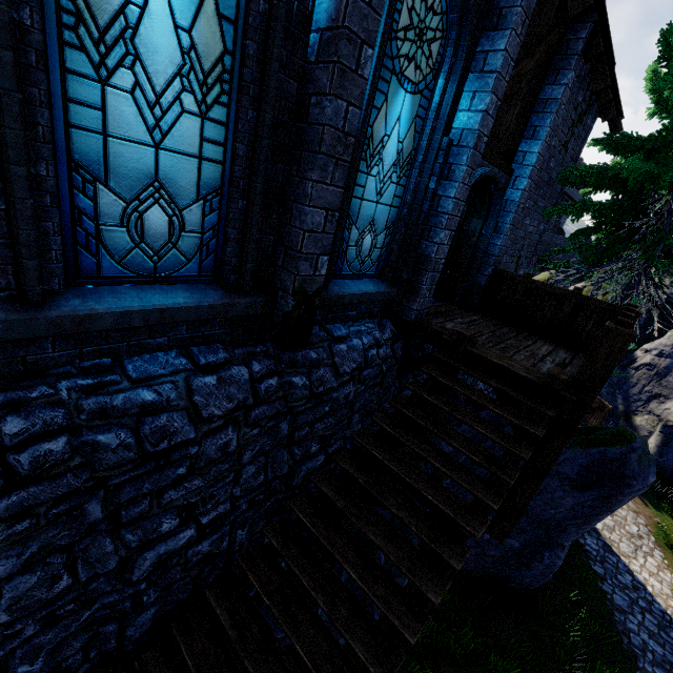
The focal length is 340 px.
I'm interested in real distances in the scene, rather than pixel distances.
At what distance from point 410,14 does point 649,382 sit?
83.6 ft

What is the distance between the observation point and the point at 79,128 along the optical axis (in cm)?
233

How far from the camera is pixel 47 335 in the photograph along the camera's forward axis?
99.0 inches

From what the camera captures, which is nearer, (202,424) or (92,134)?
(92,134)

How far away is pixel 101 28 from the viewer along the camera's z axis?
7.23 feet

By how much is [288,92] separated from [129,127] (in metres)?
1.48

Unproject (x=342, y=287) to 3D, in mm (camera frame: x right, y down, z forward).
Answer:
(84, -710, 4887)

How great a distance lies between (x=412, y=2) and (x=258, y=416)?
507cm

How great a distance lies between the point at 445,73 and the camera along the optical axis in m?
4.63

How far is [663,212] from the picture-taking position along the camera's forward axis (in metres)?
8.30

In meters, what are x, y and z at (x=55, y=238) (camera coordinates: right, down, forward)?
(-2.03, -0.71, 2.43)

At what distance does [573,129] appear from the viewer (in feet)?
30.3

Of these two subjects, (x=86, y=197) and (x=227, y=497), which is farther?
(x=227, y=497)

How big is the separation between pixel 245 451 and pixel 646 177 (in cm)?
996

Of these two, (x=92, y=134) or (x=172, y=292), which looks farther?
(x=172, y=292)

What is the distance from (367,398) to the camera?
5734mm

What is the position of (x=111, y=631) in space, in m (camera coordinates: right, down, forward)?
(-2.25, 2.95, 3.37)

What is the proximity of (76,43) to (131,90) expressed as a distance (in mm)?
353

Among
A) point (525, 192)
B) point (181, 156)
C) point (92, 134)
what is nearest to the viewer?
point (92, 134)

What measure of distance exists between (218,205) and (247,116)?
82cm

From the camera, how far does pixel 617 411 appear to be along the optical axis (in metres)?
21.0

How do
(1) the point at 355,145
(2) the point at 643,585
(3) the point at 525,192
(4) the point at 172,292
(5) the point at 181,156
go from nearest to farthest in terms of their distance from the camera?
(5) the point at 181,156 < (4) the point at 172,292 < (1) the point at 355,145 < (3) the point at 525,192 < (2) the point at 643,585

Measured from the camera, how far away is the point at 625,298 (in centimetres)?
852
